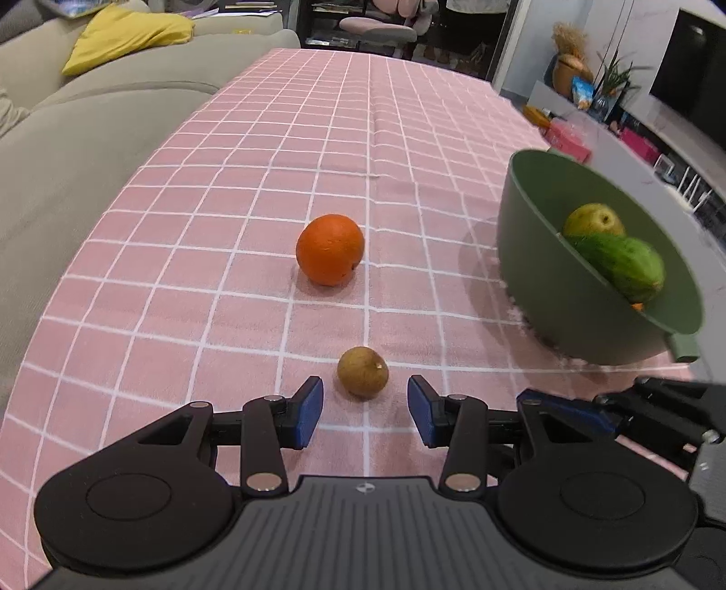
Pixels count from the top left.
* **lens-to-spot at pixel column 144, row 194 distance (inches):** 9.8
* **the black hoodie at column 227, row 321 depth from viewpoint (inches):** can't see any black hoodie
* **worktop position in the image:** column 181, row 254
* **the spot at pixel column 630, row 335 camera range (inches):** 5.9
* **small brown fruit position in the image:** column 363, row 377
